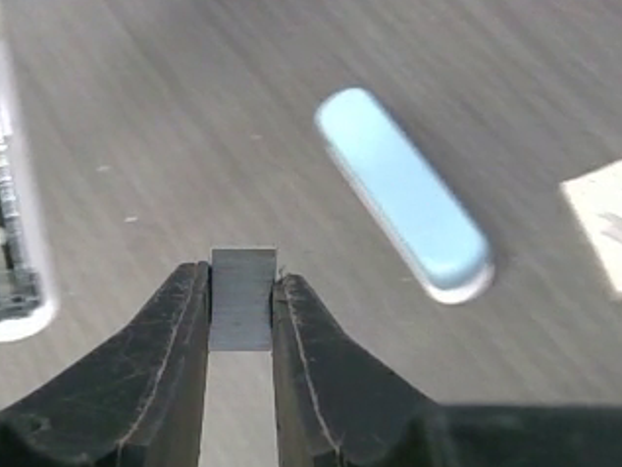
dist the spot at pixel (491, 279) to the spot at pixel (44, 2) (centimetres)?
Answer:
30.2 centimeters
Quick one: depth of the spot at pixel (491, 279) (centimetres)?
Answer:
35.4 centimeters
How far does the camera sit from the spot at pixel (413, 283) (centimetres)?
Answer:
36.0 centimeters
I'd like the distance from the camera to the spot at pixel (554, 51). Give it in centimetres.
Answer:
37.6 centimeters
Could you check which is nearer to the camera, the spot at pixel (256, 259) or the spot at pixel (44, 2)?
Answer:
the spot at pixel (256, 259)
